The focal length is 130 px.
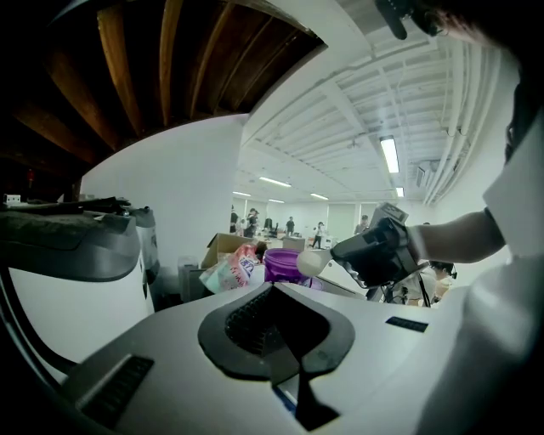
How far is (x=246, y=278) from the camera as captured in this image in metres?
0.44

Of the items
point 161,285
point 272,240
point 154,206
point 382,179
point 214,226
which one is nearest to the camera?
point 161,285

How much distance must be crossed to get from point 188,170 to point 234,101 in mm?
945

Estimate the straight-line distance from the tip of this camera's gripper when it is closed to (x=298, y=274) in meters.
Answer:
0.25

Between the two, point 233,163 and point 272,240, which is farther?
point 272,240

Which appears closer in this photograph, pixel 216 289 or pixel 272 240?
pixel 216 289

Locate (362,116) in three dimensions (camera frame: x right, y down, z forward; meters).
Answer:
(1.243, -1.381, 1.236)

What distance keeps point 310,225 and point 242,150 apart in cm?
347.6

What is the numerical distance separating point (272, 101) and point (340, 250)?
64.20 inches

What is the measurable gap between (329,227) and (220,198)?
4462 millimetres

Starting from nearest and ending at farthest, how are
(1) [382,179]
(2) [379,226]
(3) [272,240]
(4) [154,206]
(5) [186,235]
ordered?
(2) [379,226]
(4) [154,206]
(5) [186,235]
(1) [382,179]
(3) [272,240]

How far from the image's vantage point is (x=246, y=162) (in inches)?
132.08

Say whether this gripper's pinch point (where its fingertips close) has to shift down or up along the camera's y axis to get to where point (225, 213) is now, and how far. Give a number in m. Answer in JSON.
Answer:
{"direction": "up", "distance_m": 0.119}

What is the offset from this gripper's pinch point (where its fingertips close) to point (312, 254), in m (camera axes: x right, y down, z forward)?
(0.064, 0.008, 0.101)

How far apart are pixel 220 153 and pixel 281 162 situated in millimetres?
1780

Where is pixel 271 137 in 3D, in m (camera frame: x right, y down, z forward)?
(0.025, -1.534, 2.169)

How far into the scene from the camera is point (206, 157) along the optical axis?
130.2 centimetres

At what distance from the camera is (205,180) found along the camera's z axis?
1.33 meters

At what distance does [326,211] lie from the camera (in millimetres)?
4737

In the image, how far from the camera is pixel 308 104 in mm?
1311

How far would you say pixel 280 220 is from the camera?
4.87 m

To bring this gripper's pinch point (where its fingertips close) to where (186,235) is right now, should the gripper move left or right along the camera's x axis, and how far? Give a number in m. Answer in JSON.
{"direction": "left", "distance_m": 0.915}

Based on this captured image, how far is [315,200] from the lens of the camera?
4.89 meters

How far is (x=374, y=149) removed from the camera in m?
1.58

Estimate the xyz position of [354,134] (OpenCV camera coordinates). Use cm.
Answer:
(138.6, -138.6, 166.1)

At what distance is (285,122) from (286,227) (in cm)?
359.4

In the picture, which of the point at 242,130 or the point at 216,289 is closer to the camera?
the point at 216,289
